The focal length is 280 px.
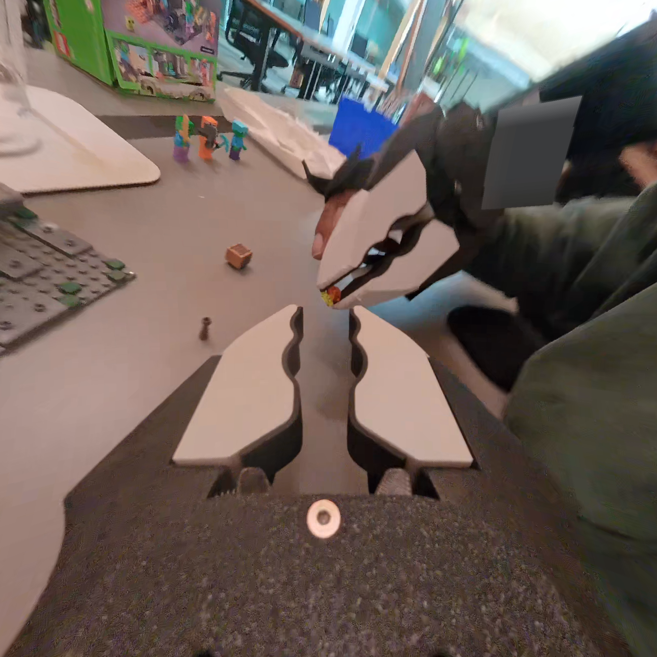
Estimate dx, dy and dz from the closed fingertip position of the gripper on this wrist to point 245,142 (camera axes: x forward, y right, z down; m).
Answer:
(0.296, -0.131, -0.288)

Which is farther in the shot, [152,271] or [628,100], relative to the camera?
[152,271]

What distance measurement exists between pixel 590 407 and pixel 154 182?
1.486 ft

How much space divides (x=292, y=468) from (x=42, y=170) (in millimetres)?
295

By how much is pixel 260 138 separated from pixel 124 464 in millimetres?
505

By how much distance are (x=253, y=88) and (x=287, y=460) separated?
145.90 inches

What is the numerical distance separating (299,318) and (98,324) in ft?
0.437

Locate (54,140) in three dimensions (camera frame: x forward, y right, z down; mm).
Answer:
(244, -242, -166)

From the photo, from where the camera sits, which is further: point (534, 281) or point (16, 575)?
point (534, 281)

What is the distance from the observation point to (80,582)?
4.4 centimetres

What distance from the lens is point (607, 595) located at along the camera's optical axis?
0.163 m

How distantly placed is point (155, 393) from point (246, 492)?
0.129 m

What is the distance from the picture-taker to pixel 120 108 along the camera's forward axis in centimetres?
33.8

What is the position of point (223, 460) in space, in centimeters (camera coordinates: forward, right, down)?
(6.2, -2.4, 3.0)

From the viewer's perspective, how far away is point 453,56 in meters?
4.511

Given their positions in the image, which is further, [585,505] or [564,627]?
[585,505]

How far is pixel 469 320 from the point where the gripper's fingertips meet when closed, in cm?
27.5

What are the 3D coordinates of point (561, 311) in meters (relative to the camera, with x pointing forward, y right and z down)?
(0.351, 0.296, -0.022)

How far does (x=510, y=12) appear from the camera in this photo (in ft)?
13.307

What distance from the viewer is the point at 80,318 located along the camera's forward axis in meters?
0.163

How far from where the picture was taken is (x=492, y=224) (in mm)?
181

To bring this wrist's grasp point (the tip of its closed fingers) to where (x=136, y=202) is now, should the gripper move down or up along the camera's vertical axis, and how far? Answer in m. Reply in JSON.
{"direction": "up", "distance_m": 0.103}

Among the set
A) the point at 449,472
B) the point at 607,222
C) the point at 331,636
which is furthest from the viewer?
the point at 607,222

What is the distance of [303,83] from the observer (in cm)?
339.7

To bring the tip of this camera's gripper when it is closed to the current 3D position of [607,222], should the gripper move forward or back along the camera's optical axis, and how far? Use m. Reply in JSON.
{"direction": "forward", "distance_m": 0.150}

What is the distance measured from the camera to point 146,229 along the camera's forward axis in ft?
0.757

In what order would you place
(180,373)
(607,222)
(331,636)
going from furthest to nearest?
1. (607,222)
2. (180,373)
3. (331,636)
